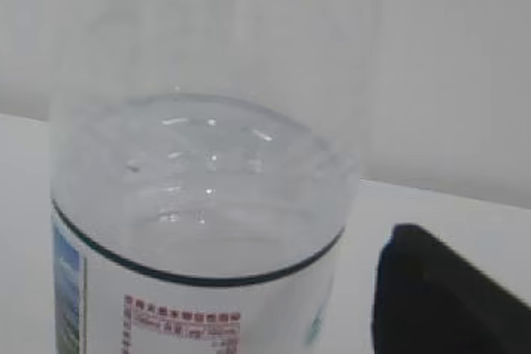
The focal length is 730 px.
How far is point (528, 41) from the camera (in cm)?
34.1
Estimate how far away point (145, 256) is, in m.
0.135
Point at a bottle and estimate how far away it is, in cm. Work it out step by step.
Position in the image: (170, 75)
Edges: (53, 112), (362, 144)
Size in pixels = sqrt((362 - 53)**2 + (144 - 112)**2) = 311 px
Actual size ~ 17.1 cm
Depth = focal length * actual size / size in pixels = 730 * 17.1 / 311 = 40.1 cm
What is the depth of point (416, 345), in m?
0.097
